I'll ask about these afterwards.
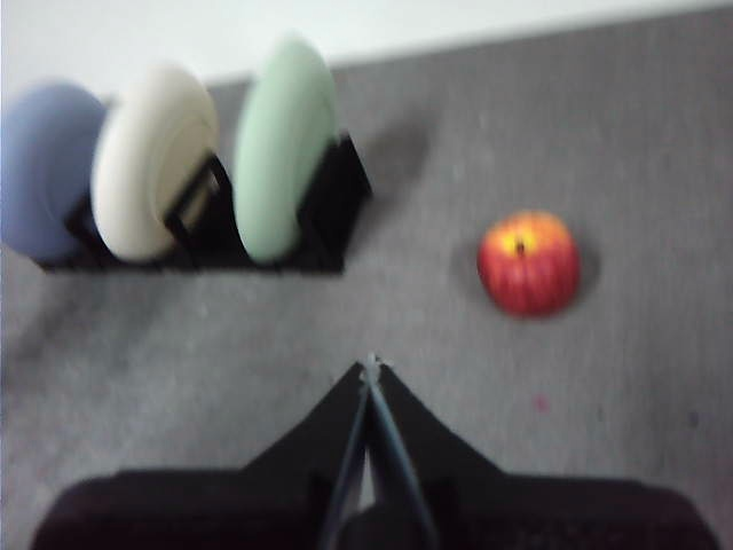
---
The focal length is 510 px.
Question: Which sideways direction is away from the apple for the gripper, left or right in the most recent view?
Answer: left

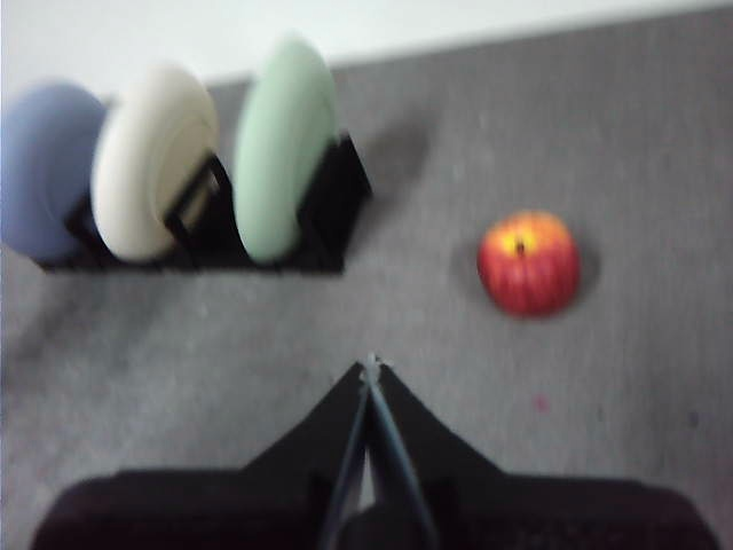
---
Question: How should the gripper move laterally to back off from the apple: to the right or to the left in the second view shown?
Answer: left

